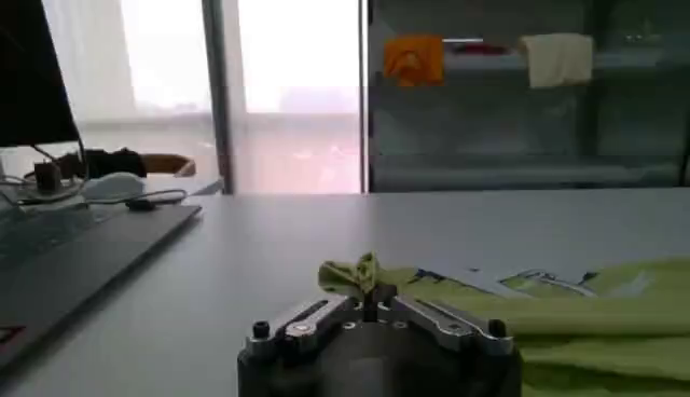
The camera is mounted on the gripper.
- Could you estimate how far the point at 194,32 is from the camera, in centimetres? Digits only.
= 167
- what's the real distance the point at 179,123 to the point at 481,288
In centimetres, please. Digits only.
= 182
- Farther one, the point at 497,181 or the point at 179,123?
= point at 179,123
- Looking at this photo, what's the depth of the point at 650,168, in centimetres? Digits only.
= 116
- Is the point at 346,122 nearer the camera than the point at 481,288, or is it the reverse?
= point at 481,288
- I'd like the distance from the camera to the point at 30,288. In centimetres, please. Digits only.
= 27
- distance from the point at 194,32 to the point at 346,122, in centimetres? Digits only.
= 83
